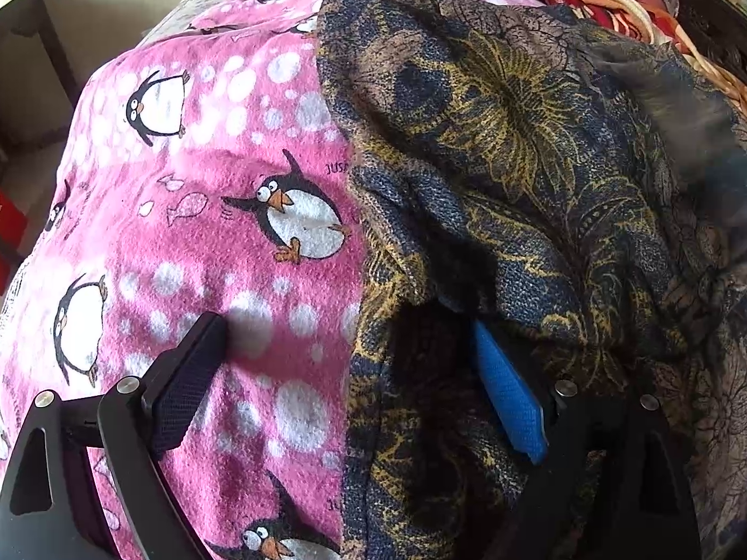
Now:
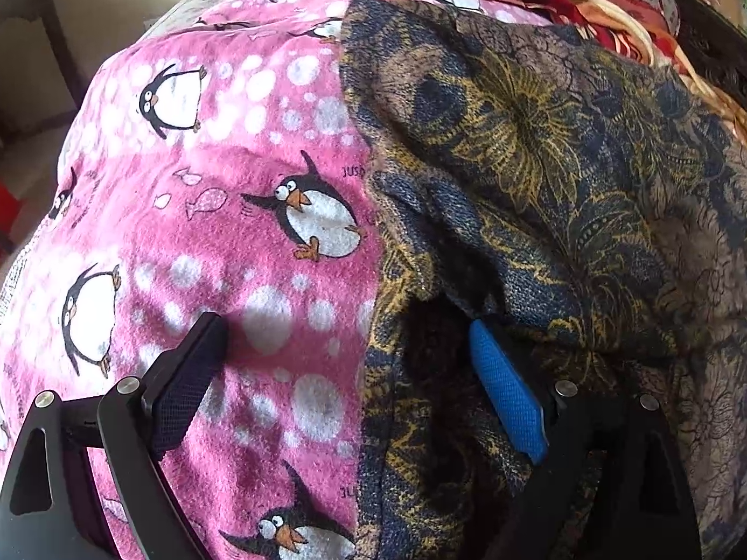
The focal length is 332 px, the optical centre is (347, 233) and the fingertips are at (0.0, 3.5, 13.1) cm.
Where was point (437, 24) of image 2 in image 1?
[418, 9]
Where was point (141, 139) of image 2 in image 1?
[129, 147]
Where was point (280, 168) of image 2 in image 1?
[262, 168]
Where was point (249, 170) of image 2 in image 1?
[230, 173]
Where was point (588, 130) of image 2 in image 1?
[586, 111]
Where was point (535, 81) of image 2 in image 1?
[527, 62]
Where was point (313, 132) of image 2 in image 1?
[294, 130]
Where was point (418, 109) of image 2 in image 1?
[399, 98]
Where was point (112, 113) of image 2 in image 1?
[101, 124]
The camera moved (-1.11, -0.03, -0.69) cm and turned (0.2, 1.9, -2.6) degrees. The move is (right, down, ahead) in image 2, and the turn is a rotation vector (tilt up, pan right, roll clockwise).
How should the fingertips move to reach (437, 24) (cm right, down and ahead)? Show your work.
In image 1: (418, 9)
Lens distortion: too large to triangulate
Estimated depth ~ 14.6 cm
Right of the camera ~ 4.8 cm
Down from the camera ~ -11.1 cm
From the fingertips = (right, down, depth) - fingertips = (4.8, -11.1, 14.6) - (0.0, 3.5, 13.1) = (4.8, -14.6, 1.5) cm
Between the fingers? no
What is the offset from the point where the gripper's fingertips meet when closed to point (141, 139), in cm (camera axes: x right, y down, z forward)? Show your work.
In image 1: (129, 147)
Lens distortion: too large to triangulate
Estimated depth ~ 17.8 cm
Right of the camera ~ -13.2 cm
Down from the camera ~ -6.1 cm
From the fingertips = (right, down, depth) - fingertips = (-13.2, -6.1, 17.8) - (0.0, 3.5, 13.1) = (-13.2, -9.6, 4.7) cm
Between the fingers? no
